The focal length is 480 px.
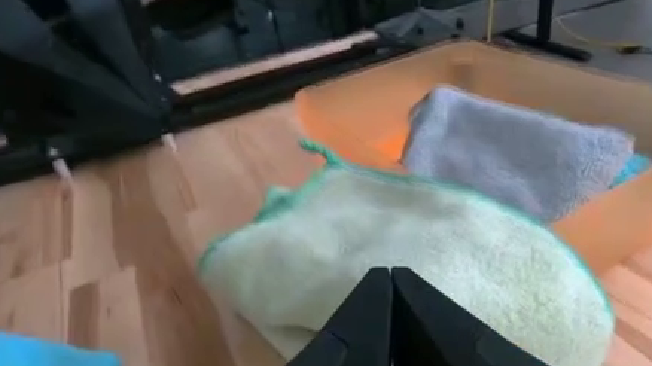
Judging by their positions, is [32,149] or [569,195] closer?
[569,195]

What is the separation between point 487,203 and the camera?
22.0 centimetres

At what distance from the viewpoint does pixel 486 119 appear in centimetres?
32.4

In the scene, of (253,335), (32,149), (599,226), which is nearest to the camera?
(599,226)

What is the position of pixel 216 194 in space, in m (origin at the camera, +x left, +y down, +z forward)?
(0.095, 0.010, 0.427)

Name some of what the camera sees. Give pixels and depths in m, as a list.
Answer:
- folded light green towel [414, 255]: 0.204 m
- folded grey towel [518, 146]: 0.298 m

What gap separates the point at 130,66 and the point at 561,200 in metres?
0.225

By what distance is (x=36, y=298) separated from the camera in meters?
0.339

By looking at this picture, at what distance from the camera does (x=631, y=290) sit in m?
0.260

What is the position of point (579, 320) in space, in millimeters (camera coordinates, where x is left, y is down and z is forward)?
(-102, 55, 186)

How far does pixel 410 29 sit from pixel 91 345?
3338 millimetres

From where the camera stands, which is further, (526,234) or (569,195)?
(569,195)

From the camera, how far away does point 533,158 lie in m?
0.287

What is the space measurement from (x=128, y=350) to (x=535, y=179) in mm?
259

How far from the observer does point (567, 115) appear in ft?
1.228

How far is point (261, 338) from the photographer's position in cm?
27.5

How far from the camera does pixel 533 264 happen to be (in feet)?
0.640

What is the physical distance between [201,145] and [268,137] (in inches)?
2.89
